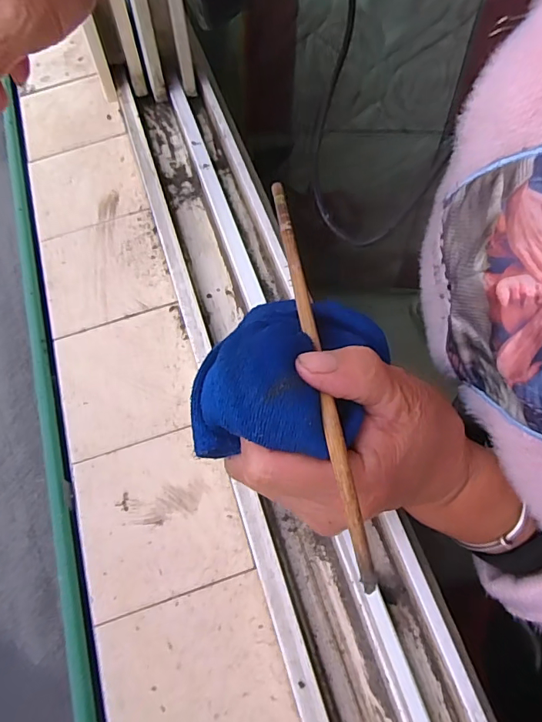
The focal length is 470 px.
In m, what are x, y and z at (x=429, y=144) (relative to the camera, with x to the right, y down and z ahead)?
(0.322, -0.438, 0.946)

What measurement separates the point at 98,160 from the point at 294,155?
61.8 centimetres

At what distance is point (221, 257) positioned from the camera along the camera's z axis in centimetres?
35.7

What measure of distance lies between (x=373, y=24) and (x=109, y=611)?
947 millimetres

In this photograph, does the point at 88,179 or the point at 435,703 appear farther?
the point at 88,179

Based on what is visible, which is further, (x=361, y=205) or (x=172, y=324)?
(x=361, y=205)

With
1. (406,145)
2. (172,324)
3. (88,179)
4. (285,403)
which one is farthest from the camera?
(406,145)

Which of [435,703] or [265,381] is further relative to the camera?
[435,703]

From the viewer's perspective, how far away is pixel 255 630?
0.879 ft

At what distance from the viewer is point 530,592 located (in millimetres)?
257

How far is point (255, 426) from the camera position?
0.176m

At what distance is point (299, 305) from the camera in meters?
0.223

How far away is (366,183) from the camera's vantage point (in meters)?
1.025

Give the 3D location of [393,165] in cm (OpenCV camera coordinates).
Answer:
(26.0, -41.3, 99.1)

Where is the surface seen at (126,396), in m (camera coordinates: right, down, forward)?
(-0.103, 0.025, 0.334)

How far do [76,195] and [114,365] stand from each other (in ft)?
0.580

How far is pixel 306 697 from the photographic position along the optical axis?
21.6cm

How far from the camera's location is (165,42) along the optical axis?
387 mm

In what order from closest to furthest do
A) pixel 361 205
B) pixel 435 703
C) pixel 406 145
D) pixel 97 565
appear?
pixel 435 703 → pixel 97 565 → pixel 406 145 → pixel 361 205

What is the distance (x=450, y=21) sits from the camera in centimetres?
80.6

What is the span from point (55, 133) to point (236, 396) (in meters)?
0.410

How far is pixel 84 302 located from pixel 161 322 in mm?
65

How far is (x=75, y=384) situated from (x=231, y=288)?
0.133 meters
